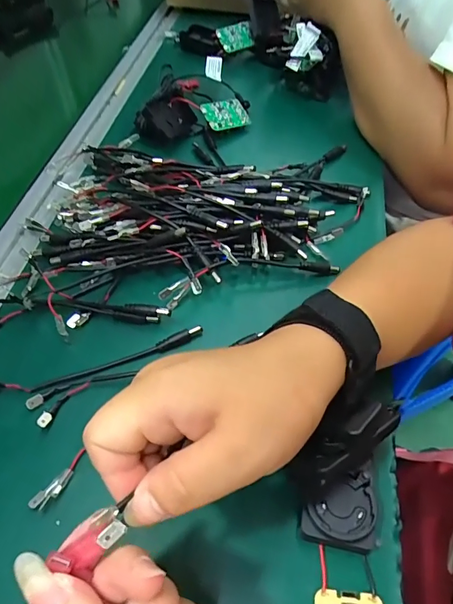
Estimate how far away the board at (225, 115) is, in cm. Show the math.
Opposite edges: (204, 118), (246, 112)
True size ~ 4.7 cm
Size in pixels = sqrt((246 - 204)**2 + (118 - 112)**2) = 42 px
Focal length ~ 420 px
Distance = focal length * true size / size in pixels = 420 * 4.7 / 42 = 47.0 cm
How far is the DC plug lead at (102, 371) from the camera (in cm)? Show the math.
Opposite edges: (36, 423), (199, 326)
True size ~ 13.2 cm
Size in pixels = sqrt((199 - 36)**2 + (423 - 326)**2) = 190 px
Distance = focal length * true size / size in pixels = 420 * 13.2 / 190 = 29.2 cm
